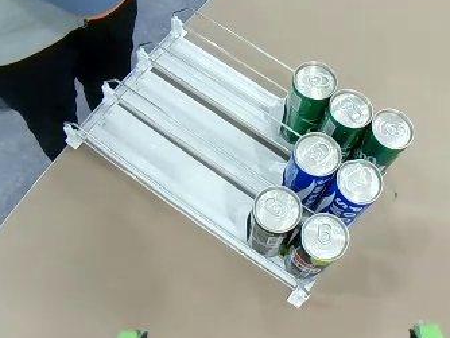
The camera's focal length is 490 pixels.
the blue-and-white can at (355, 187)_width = 1.9 inches
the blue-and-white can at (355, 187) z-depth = 19.8 inches
